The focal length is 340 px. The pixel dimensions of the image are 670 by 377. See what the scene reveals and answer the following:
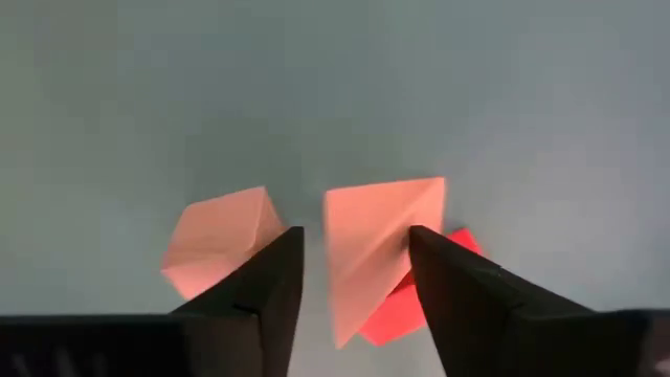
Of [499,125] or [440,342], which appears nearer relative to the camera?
[440,342]

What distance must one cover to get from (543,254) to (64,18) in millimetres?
196

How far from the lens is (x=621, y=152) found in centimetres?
12.3

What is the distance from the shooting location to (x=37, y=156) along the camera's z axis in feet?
0.38

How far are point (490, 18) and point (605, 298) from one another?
0.16m

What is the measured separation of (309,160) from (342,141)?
14 mm

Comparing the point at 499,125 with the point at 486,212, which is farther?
the point at 486,212

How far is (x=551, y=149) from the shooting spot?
0.400 feet

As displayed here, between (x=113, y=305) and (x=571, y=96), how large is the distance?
0.21m

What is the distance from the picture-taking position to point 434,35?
9.8 cm

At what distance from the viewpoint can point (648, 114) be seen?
0.12 m

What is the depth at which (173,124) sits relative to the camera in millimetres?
110

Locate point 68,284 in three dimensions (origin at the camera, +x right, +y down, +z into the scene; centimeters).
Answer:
(-12.2, 4.5, 15.5)

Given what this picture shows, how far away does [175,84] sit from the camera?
10.3cm

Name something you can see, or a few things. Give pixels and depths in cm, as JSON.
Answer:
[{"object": "coral block", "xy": [396, 315], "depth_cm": 13.2}, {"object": "pale tan wedge", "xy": [373, 246], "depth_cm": 10.9}]

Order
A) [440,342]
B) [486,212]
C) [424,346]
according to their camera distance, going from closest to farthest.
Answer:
[440,342] < [486,212] < [424,346]

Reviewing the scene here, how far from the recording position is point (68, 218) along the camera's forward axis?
0.13m

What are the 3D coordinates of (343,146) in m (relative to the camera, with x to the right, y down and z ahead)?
(0.003, -0.014, 0.118)
